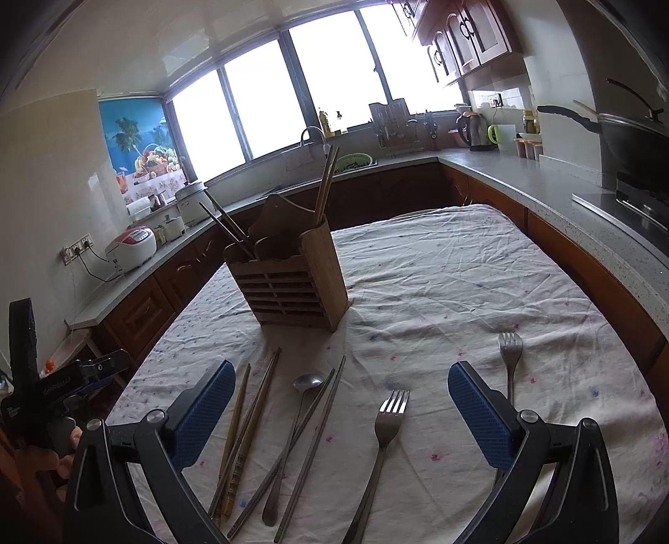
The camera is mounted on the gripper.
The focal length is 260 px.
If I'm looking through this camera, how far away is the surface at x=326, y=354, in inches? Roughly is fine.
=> Estimated at 12 in.
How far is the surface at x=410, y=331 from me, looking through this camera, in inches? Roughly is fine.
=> The camera is 12 in from the surface at x=410, y=331.
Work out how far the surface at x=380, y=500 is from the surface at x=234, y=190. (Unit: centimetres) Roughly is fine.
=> approx 239 cm
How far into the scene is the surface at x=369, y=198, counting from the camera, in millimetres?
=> Close to 1406 mm.
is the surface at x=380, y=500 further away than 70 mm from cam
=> yep
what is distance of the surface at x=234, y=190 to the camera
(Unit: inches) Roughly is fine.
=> That's 81 in.
